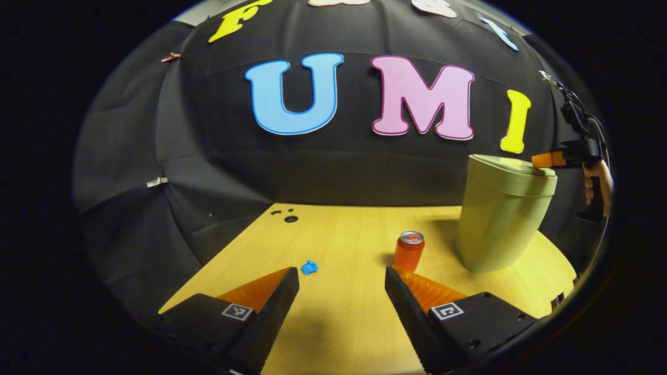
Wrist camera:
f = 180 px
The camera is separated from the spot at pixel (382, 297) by 12 inches.
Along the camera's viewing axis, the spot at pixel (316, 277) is 15 inches out.
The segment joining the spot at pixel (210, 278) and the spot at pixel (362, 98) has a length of 28 inches.
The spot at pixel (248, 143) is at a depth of 24 inches.
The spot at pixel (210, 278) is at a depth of 13 inches.
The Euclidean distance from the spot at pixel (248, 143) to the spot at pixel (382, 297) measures 27 inches.
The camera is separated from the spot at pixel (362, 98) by 19 inches.
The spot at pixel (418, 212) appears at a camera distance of 26 inches.
